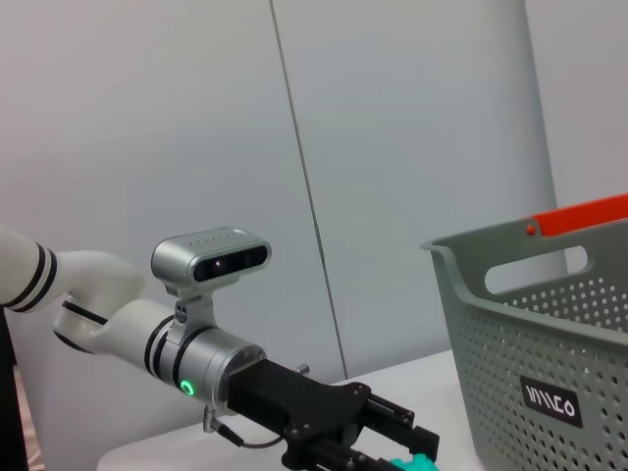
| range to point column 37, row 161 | 73.9 cm |
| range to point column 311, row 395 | 44.2 cm |
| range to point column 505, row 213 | 89.3 cm |
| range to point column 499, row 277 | 89.8 cm |
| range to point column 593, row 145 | 77.2 cm |
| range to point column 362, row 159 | 83.8 cm |
